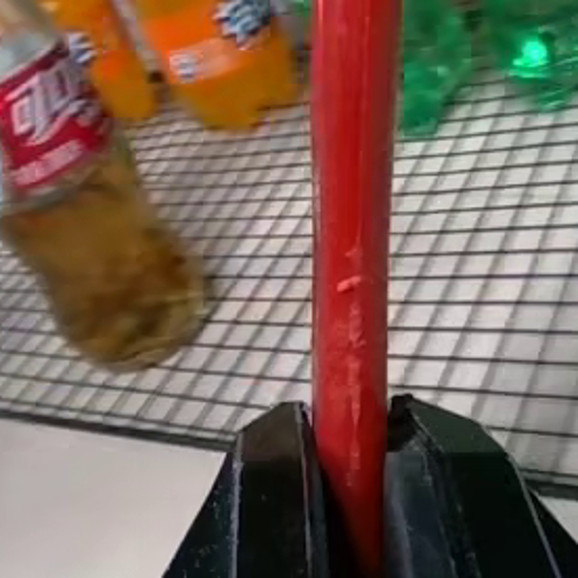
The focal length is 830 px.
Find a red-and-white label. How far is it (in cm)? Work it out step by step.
Location: (49, 116)
Edges: (10, 76), (69, 170)
Size in the image = sqrt((69 - 10)^2 + (170 - 76)^2) = 111 px
Actual size: about 3.2 cm
Depth = focal length * actual size / size in the image = 830 * 3.2 / 111 = 23.9 cm
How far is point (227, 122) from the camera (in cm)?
39.3
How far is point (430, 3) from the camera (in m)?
0.30
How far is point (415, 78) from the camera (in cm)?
31.5
